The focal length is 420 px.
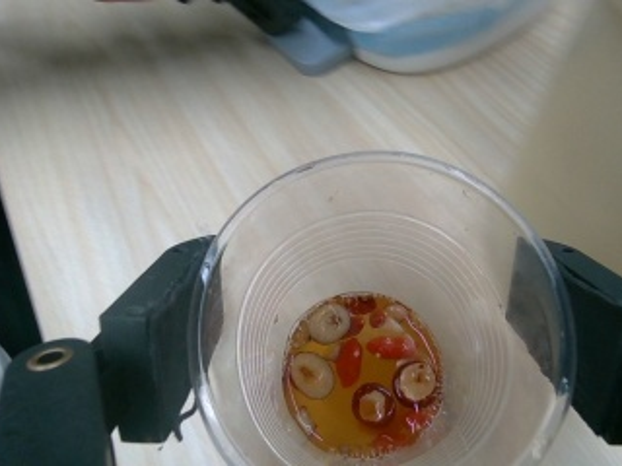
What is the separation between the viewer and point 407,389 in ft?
0.391

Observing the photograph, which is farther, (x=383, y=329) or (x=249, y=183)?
(x=249, y=183)

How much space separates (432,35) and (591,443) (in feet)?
0.682

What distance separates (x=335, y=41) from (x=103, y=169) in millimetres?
155

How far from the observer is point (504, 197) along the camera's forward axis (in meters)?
0.219

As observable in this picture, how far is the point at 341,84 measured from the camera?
10.28 inches

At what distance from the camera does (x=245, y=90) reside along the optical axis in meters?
0.262

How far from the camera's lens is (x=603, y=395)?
72mm

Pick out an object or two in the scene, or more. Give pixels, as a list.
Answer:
- clear plastic cup (374, 241)

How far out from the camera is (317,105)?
25.3 cm

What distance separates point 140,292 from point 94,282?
0.148 meters

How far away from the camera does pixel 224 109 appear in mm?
255

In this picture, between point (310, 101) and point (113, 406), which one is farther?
point (310, 101)

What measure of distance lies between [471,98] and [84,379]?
253 mm

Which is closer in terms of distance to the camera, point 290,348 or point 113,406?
point 113,406

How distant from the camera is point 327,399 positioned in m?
0.117

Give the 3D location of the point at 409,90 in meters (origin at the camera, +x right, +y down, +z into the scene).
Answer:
(0.060, -0.088, 0.257)

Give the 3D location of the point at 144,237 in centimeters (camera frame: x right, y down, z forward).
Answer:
(-8.4, 0.2, 21.6)
